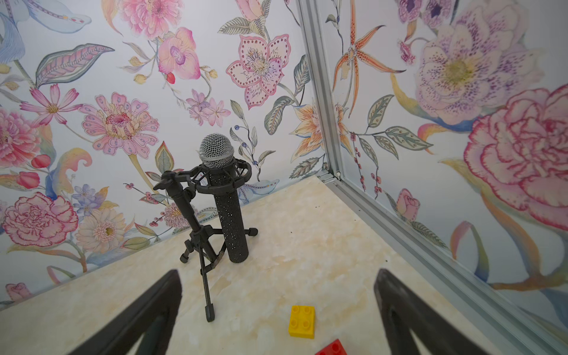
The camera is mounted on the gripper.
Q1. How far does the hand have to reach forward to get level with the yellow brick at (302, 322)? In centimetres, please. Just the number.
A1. 8.7

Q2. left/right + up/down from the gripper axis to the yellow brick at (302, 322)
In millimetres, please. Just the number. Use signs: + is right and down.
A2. [+31, +193]

